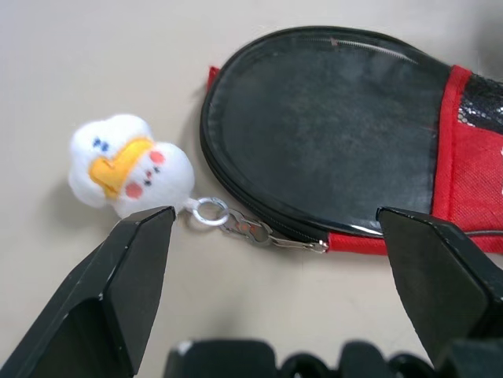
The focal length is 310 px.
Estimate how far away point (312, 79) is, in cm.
22.8
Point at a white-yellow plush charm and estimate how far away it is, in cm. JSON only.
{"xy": [131, 172], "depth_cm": 15.6}
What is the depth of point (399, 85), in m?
0.23
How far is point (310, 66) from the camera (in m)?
0.23
